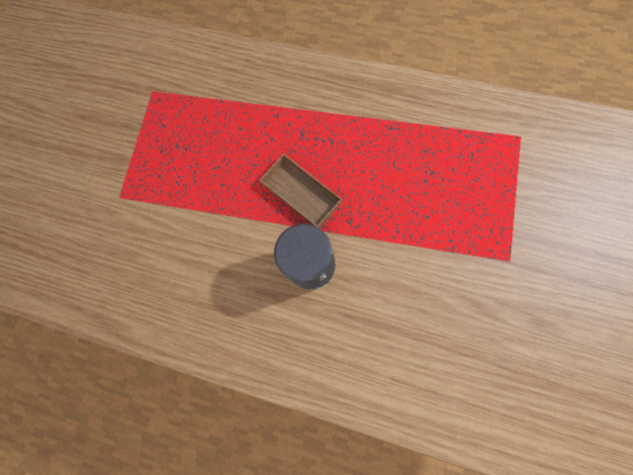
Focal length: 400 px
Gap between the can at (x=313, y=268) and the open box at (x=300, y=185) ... 18 mm
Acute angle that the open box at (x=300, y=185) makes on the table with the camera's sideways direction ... 41 degrees
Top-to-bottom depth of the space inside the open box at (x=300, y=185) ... 19 mm
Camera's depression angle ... 76 degrees
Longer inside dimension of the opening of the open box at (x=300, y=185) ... 116 mm
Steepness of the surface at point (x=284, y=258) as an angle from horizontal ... 0 degrees
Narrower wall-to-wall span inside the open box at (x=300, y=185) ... 53 mm
